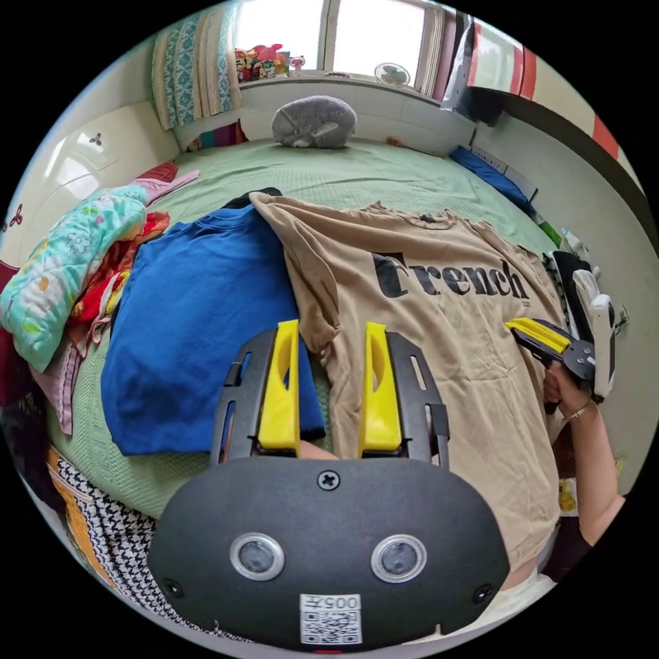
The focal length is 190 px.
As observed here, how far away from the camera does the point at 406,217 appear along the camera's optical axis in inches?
15.31

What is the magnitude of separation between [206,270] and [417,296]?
0.307m

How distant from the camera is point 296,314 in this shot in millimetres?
219

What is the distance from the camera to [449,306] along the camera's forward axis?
0.287 m

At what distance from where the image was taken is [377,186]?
48.1 centimetres

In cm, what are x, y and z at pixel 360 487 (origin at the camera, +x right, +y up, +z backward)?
(0.8, -4.4, -4.4)

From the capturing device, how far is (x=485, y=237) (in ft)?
1.256

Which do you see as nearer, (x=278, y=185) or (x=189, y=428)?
(x=189, y=428)

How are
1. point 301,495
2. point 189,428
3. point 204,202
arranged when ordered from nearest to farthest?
1. point 301,495
2. point 189,428
3. point 204,202

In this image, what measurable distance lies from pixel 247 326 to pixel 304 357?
7.1 centimetres

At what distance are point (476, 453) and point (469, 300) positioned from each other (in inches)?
10.10

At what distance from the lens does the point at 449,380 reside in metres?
0.235

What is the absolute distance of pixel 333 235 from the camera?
1.034 ft

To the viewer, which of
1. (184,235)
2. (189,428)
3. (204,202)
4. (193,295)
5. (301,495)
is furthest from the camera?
(204,202)

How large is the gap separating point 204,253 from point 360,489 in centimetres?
29.7

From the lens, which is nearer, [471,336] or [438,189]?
[471,336]

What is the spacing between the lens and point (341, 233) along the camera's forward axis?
1.042 ft

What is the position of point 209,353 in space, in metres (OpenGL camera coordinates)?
(-0.127, -0.021, -0.176)

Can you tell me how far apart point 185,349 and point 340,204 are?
0.439 m

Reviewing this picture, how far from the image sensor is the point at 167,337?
165mm

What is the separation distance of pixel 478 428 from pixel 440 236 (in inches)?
15.92

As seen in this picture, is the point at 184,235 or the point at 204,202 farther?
the point at 204,202

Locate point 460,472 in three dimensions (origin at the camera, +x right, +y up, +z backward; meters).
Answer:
(0.174, -0.187, -0.182)
